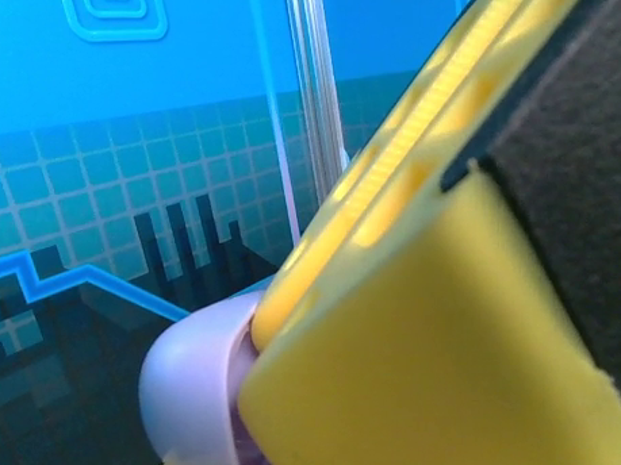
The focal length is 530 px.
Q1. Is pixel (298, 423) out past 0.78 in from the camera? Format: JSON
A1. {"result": true}

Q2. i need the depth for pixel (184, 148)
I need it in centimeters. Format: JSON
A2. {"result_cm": 64.5}

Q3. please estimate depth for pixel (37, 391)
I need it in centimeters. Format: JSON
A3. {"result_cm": 52.4}

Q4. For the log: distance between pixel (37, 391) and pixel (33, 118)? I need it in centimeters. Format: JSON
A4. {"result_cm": 26.3}

